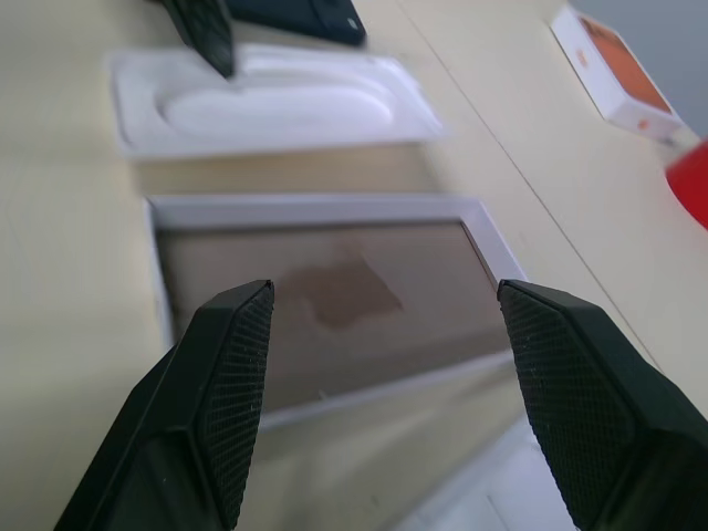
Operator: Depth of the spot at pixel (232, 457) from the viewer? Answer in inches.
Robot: 2.7 inches
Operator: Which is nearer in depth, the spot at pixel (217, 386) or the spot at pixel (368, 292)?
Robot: the spot at pixel (217, 386)
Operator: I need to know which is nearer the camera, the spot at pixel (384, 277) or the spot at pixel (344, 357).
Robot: the spot at pixel (344, 357)
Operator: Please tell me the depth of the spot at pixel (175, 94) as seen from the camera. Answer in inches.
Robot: 8.3 inches
